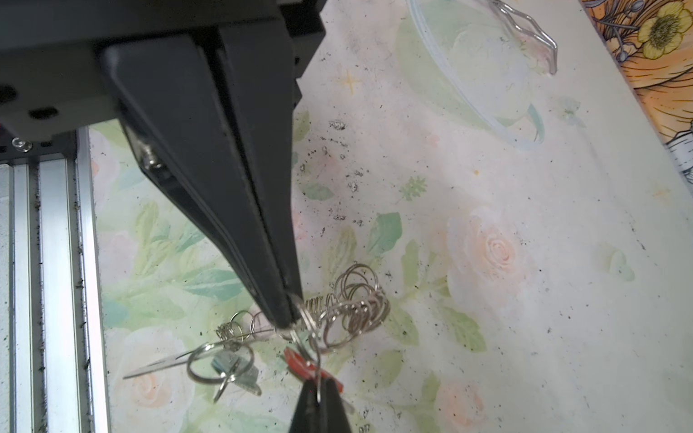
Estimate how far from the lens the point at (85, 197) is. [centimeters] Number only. 25.1
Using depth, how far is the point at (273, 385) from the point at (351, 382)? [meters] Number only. 0.067
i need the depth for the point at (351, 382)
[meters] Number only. 0.266
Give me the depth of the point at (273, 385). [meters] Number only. 0.248
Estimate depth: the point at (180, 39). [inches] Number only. 2.7
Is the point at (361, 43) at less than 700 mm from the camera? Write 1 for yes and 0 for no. 1
